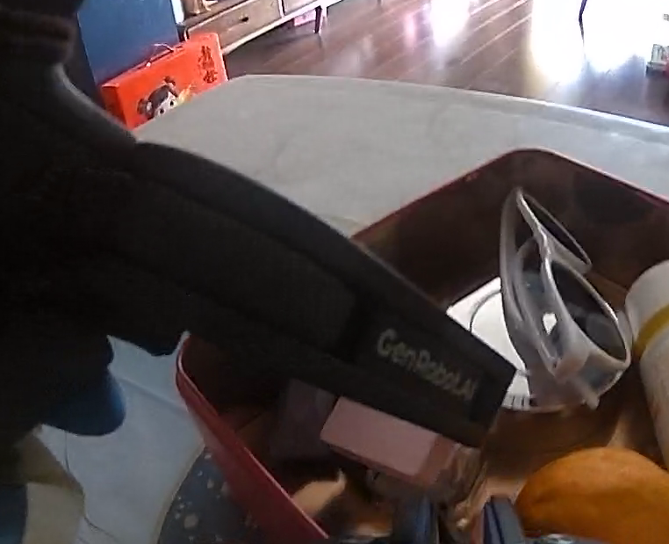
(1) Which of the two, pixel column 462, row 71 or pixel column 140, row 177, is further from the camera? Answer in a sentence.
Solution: Between pixel column 462, row 71 and pixel column 140, row 177, the more distant from the lens is pixel column 462, row 71.
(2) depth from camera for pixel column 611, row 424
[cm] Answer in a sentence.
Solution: Pixel column 611, row 424 has a depth from the camera of 21.4 centimetres.
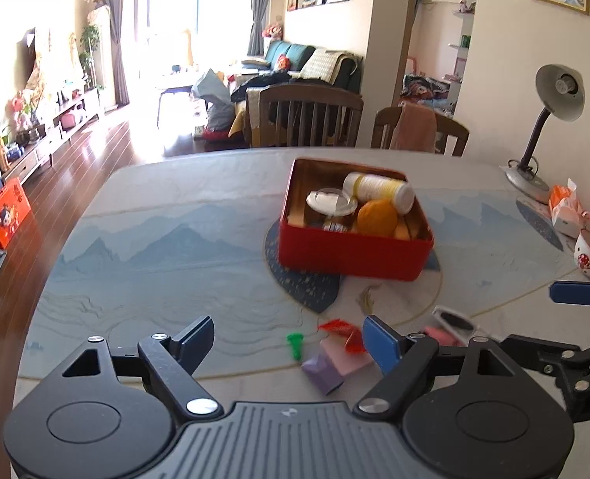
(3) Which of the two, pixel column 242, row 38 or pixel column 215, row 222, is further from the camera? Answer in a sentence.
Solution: Between pixel column 242, row 38 and pixel column 215, row 222, the more distant from the lens is pixel column 242, row 38.
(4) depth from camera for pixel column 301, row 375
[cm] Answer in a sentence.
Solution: Pixel column 301, row 375 has a depth from the camera of 24.6 centimetres.
